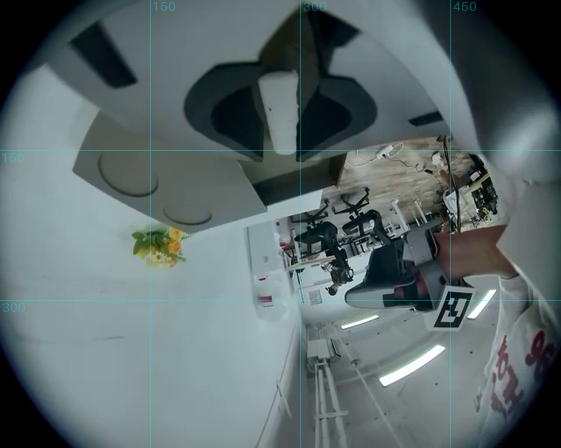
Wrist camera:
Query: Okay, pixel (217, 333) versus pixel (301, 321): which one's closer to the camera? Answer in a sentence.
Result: Pixel (217, 333) is nearer the lens.
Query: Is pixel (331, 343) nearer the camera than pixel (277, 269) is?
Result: No.
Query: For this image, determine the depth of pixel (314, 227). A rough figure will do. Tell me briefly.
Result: Roughly 1.7 meters from the viewpoint.
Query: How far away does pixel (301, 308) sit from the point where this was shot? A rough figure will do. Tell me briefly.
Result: 4.4 meters from the camera.
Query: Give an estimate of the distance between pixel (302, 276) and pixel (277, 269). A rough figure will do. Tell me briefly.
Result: Close to 4.0 meters.
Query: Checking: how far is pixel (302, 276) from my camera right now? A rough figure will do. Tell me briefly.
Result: About 4.8 meters from the camera.
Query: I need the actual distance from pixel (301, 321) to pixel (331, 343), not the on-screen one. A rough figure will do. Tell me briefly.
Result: Roughly 1.3 meters in a straight line.
